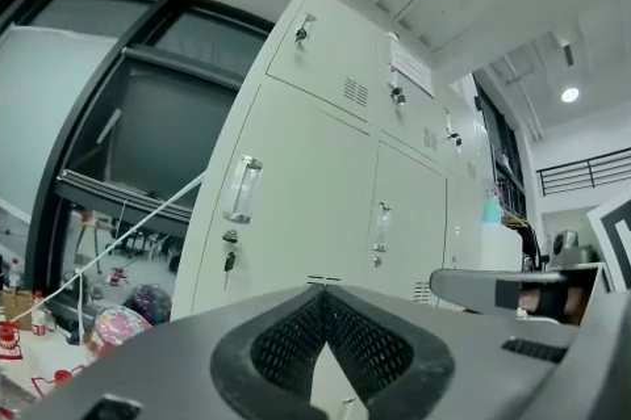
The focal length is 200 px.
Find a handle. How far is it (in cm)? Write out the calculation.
Position in the image: (249, 171)
Edge pixels: (235, 222), (252, 157)
Apparent size = sqrt((252 - 235)^2 + (222 - 157)^2) = 67 px
Real size ≈ 10.7 cm
Distance from the camera = focal length * real size / apparent size = 200 * 10.7 / 67 = 31.9 cm
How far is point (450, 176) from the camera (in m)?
0.589
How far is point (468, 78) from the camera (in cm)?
228.9
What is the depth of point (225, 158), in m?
0.293
